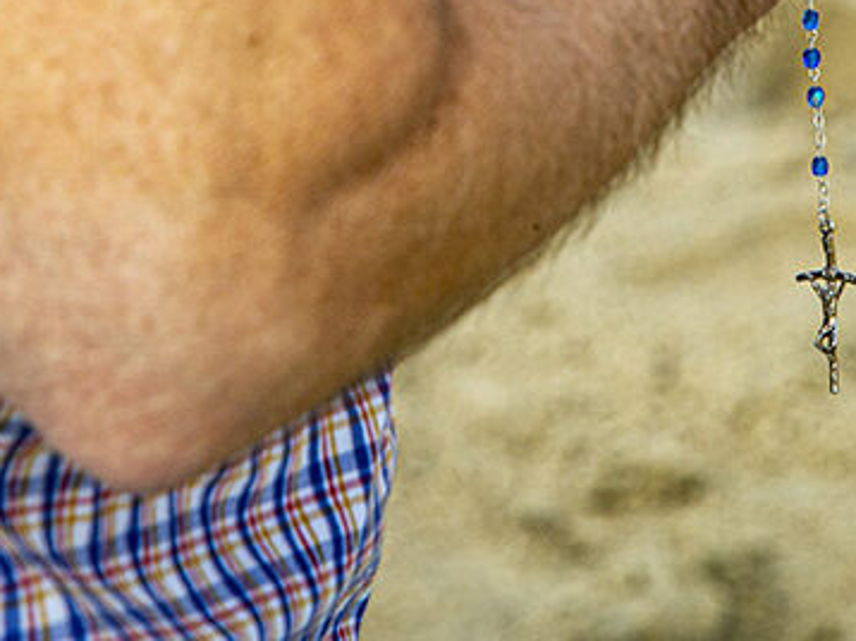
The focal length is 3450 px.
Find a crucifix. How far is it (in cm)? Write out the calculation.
Position in the image: (828, 300)
Edges: (823, 214), (833, 393)
Size in pixels = sqrt((833 - 823)^2 + (393 - 214)^2) = 179 px
Actual size ≈ 4.3 cm
Depth = focal length * actual size / size in pixels = 3450 * 4.3 / 179 = 82.9 cm
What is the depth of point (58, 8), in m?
0.58
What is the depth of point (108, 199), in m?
0.59
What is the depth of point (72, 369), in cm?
60.0
